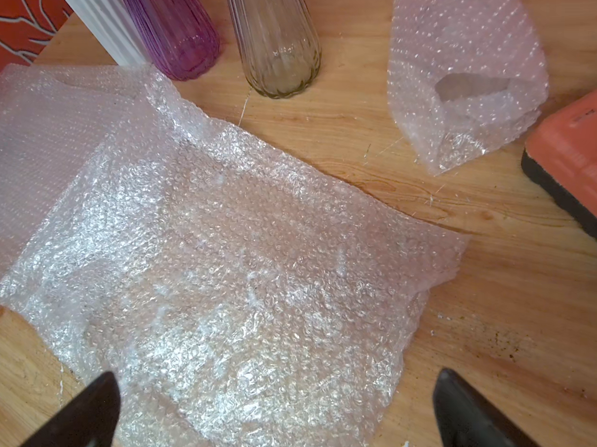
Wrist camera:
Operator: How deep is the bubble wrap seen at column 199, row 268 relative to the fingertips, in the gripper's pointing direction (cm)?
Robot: 21.8cm.
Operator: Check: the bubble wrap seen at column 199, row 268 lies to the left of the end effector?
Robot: Yes.
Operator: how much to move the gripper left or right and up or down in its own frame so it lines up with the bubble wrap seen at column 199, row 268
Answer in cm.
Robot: 8.7cm to the left; 12.3cm down.
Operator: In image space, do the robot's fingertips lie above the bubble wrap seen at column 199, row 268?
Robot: No.
